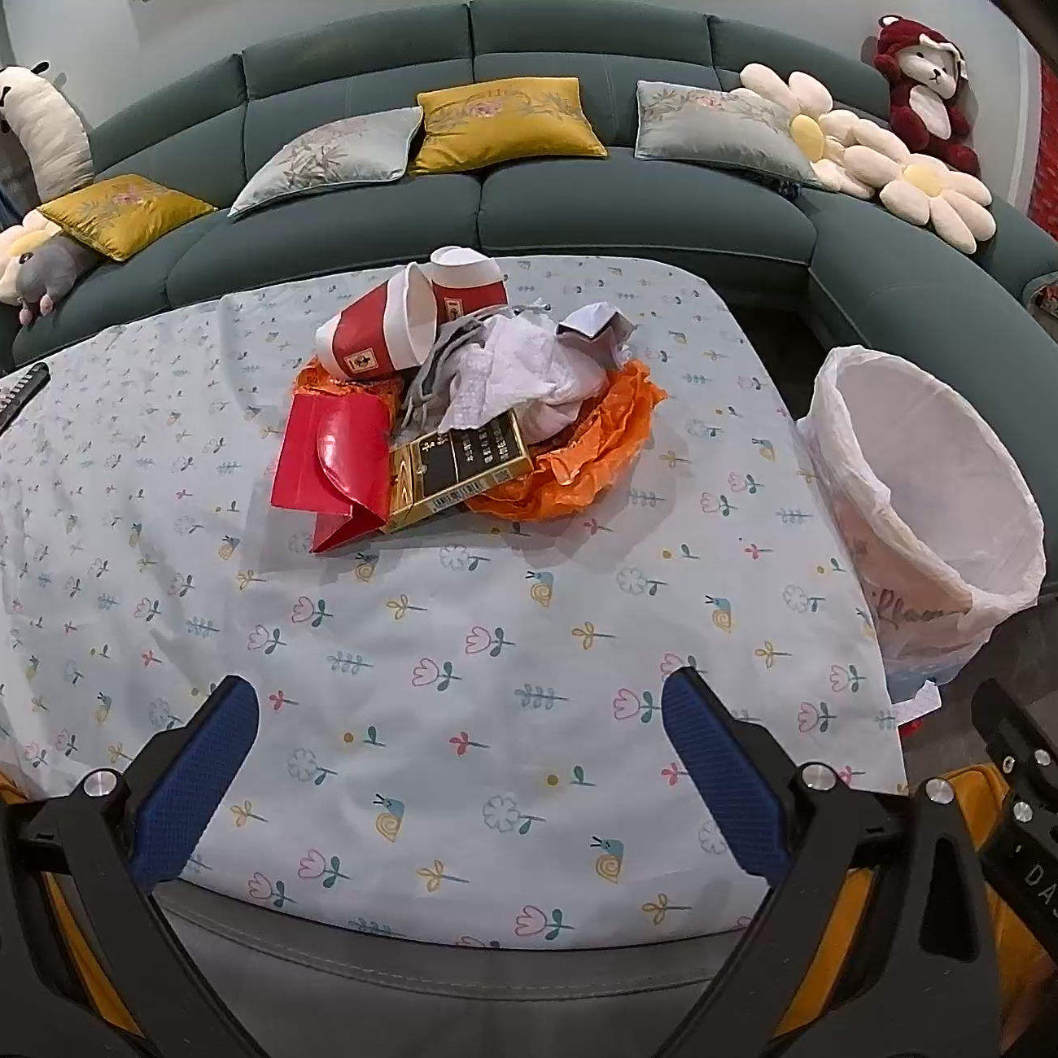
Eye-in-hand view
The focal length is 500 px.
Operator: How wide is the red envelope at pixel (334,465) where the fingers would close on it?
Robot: approximately 6.5cm
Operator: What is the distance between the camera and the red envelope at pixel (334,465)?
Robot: approximately 26.8cm
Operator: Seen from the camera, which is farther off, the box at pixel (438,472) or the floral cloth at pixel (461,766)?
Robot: the box
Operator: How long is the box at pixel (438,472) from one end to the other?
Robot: approximately 8.1cm
